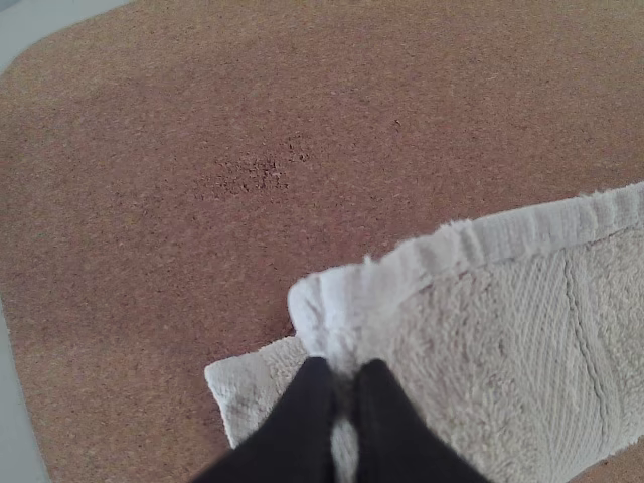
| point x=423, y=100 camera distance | 23.8 cm. |
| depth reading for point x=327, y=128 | 22.9 cm. |
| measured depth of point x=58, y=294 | 19.9 cm. |
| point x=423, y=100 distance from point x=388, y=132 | 2.4 cm. |
